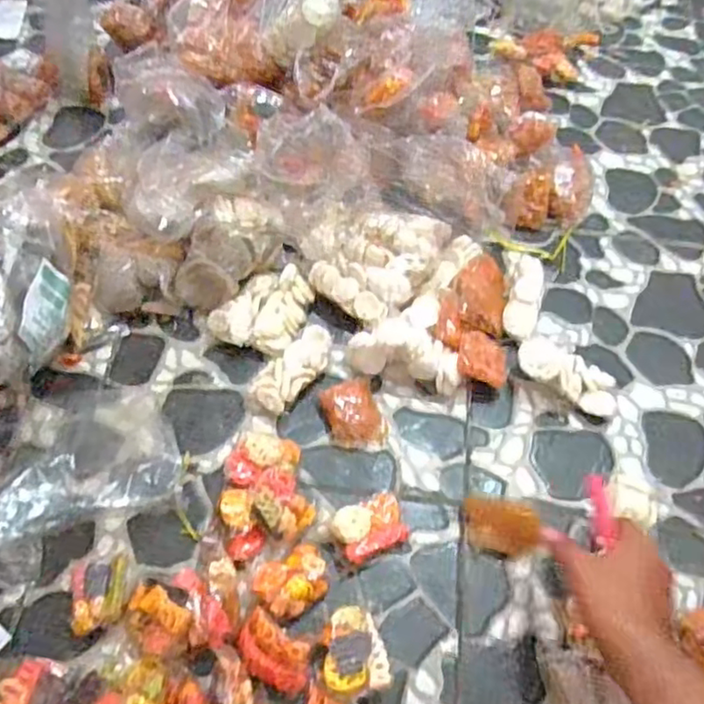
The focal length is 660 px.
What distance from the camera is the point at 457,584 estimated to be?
638mm

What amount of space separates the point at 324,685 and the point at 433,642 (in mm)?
112

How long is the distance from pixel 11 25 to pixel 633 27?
102.8cm

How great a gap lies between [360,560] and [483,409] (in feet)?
0.747

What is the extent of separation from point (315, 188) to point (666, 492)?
20.38 inches

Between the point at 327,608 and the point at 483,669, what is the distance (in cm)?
15.1

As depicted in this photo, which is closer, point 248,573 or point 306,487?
point 248,573

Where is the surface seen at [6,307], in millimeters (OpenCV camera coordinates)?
(-319, -41, 609)

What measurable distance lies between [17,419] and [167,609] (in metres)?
0.277

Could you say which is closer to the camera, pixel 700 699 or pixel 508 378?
pixel 700 699

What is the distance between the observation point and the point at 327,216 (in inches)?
30.98

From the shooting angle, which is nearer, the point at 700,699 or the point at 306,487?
the point at 700,699

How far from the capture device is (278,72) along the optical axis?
84.0 cm

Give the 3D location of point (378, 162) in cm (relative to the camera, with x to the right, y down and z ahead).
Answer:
(3.3, -23.3, 80.9)

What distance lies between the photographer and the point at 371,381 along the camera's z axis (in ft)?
2.432

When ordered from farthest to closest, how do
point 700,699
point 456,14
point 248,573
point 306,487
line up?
point 456,14 → point 306,487 → point 248,573 → point 700,699

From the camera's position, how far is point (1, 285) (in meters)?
0.610

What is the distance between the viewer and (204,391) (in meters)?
0.727

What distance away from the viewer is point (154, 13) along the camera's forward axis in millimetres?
896

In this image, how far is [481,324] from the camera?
0.762 m

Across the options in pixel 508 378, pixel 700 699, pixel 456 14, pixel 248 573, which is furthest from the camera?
pixel 456 14

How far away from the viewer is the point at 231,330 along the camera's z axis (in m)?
0.737

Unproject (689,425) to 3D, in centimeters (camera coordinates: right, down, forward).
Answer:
(38.3, 8.3, 74.8)
